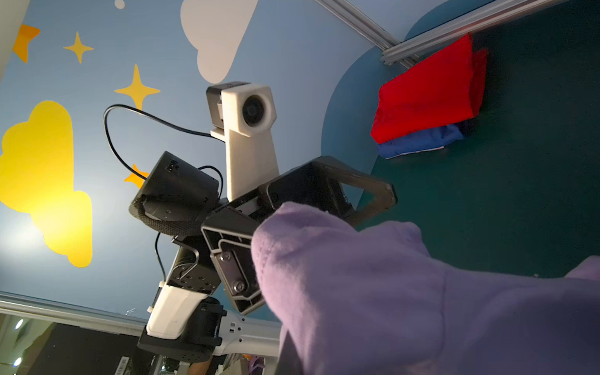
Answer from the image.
**Can you tell me which is farther away, the spot at pixel (373, 101) or the spot at pixel (217, 251)?**
the spot at pixel (373, 101)

**For this image, determine the depth of the spot at pixel (135, 144). Round it.**
~66 cm

**Compute the depth of the spot at pixel (161, 52) in camera coordinates. Round it.**
~65 cm

